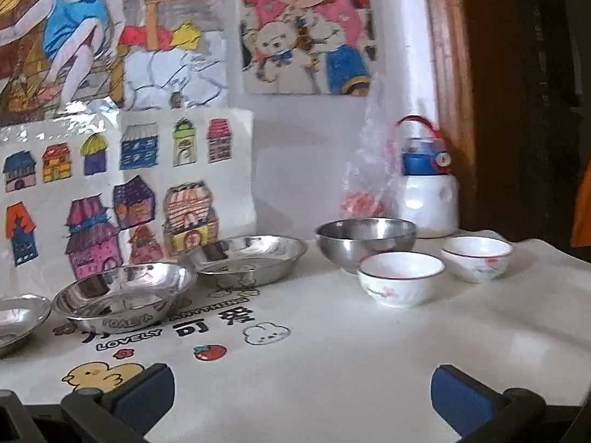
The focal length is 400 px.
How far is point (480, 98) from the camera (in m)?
0.602
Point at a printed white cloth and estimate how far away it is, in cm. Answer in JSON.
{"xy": [299, 377], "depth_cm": 28.0}
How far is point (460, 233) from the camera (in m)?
0.617
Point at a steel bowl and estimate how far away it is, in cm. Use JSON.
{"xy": [344, 242], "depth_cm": 44.2}
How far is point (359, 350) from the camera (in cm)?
31.0
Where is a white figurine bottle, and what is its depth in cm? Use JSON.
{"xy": [426, 201], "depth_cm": 58.3}
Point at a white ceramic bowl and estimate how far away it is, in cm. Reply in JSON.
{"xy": [398, 279], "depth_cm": 35.4}
